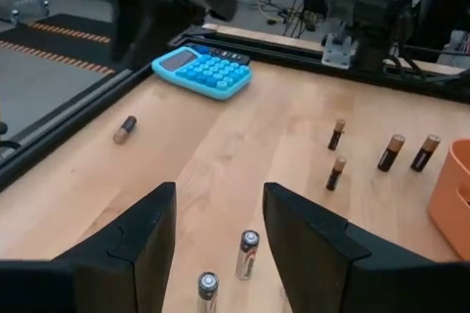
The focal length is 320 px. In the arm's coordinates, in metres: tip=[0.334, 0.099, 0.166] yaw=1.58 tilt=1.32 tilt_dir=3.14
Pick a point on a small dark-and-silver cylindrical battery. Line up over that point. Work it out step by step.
Small dark-and-silver cylindrical battery: at (397, 141)
Where the gripper would land: below the image
Gap right in the image ≈ 0.227 m
Gap up in the image ≈ 0.222 m
Image right, in the arm's axes = (cos(yaw), sin(yaw)) = (cos(1.58), sin(1.58)) = (-0.009, 1.000)
Image up, in the arm's axes = (-sin(yaw), cos(yaw)) = (-1.000, -0.009)
Move = gap right · image right + gap up · image up = 0.227 · (-0.009, 1.000) + 0.222 · (-1.000, -0.009) = (-0.224, 0.225) m
Goal = tip + move = (0.334, 0.099) + (-0.224, 0.225) = (0.110, 0.324) m
Distance to move = √((-0.224)² + 0.225²) = 0.317 m
Lined up before the move (within 0.02 m)? 0.317 ≥ 0.02, so no
